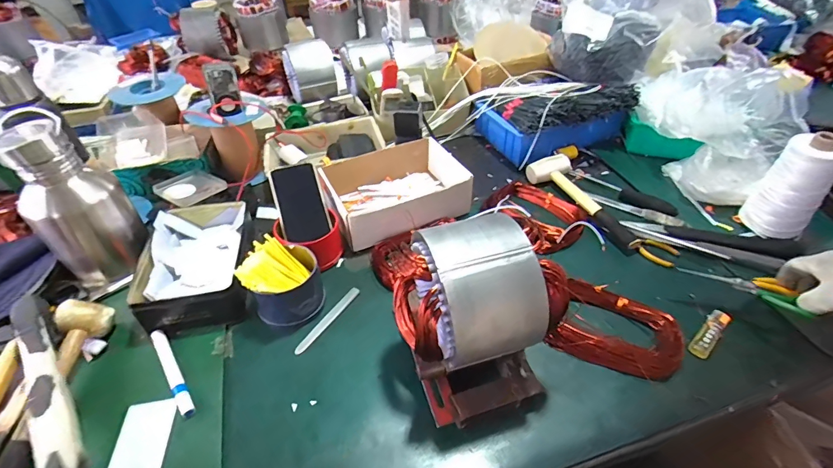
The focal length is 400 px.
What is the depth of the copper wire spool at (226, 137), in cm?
82.7
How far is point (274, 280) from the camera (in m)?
0.538
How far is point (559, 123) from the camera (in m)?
0.837
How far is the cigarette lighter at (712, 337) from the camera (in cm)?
54.4
